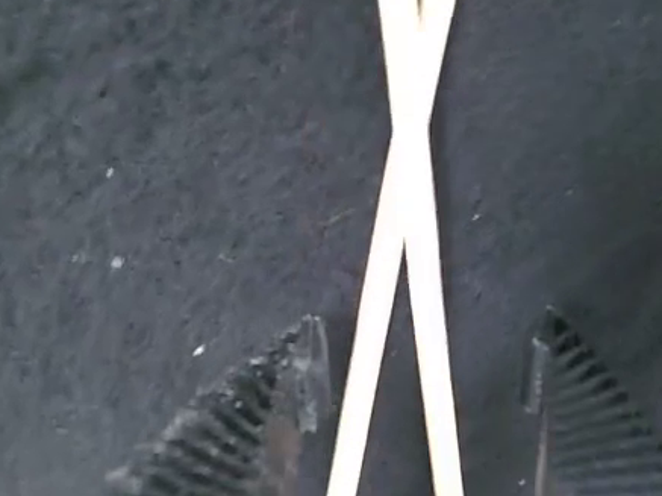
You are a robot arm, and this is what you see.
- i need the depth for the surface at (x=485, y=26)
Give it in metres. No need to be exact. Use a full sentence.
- The range from the camera to the surface at (x=485, y=26) is 0.13 m.
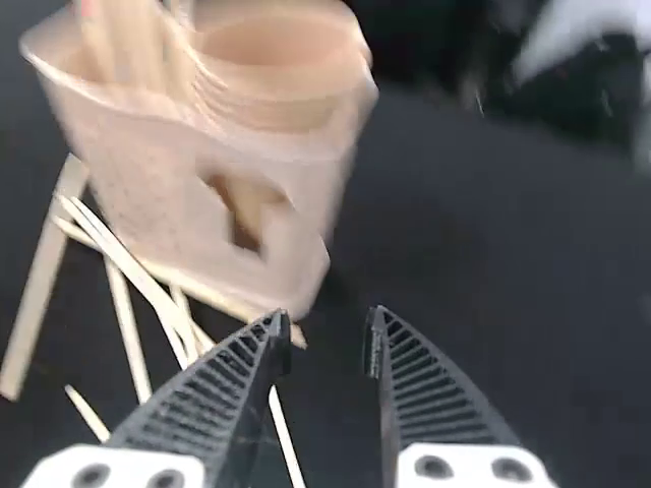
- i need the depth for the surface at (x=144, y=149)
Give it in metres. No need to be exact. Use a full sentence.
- The range from the camera to the surface at (x=144, y=149) is 0.22 m.
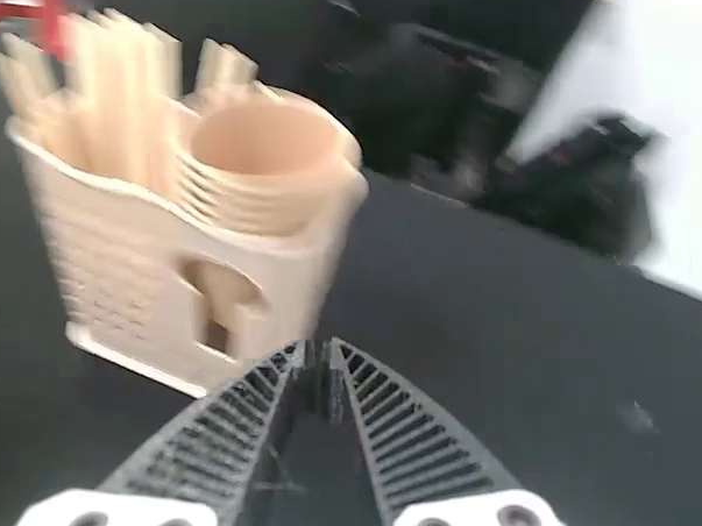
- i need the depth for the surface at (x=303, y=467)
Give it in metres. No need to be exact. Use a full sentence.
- The range from the camera to the surface at (x=303, y=467) is 0.31 m.
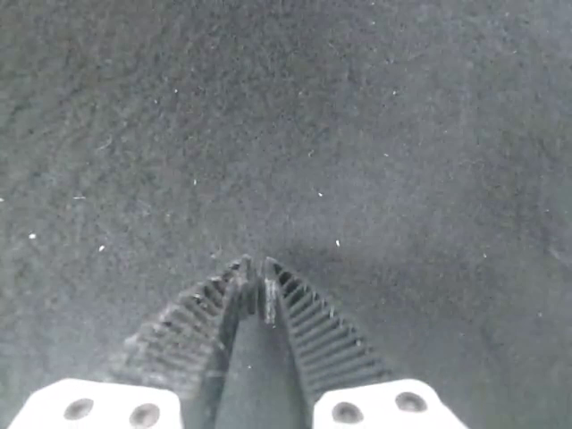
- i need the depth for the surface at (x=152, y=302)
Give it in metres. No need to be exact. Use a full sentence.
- The range from the camera to the surface at (x=152, y=302) is 0.13 m.
